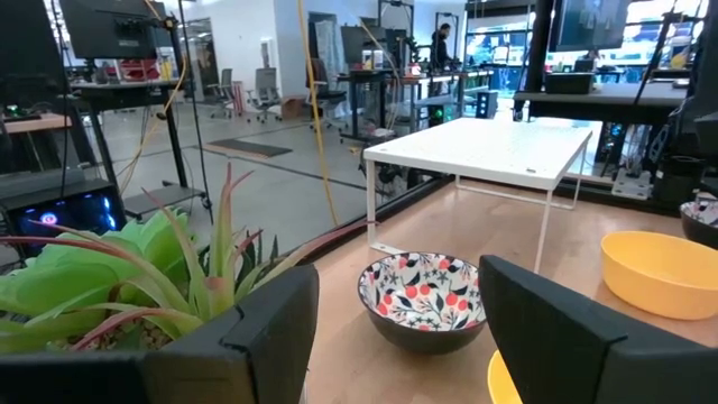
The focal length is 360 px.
i need the depth for the spot at pixel (553, 178)
Report lengths in m. Reply in plain English. The depth is 0.33 m.
Guess how far the spot at pixel (457, 93) is from the lens. Report lengths in m. Reply in plain English. 3.61 m.
Okay, the spot at pixel (43, 207) versus the spot at pixel (509, 305): which one's closer to the camera? Reply in plain English. The spot at pixel (509, 305) sits closer.
As seen in the photo, which lies farther from the camera: the spot at pixel (81, 76) or the spot at pixel (348, 303)? Reply in plain English. The spot at pixel (81, 76) lies farther out.
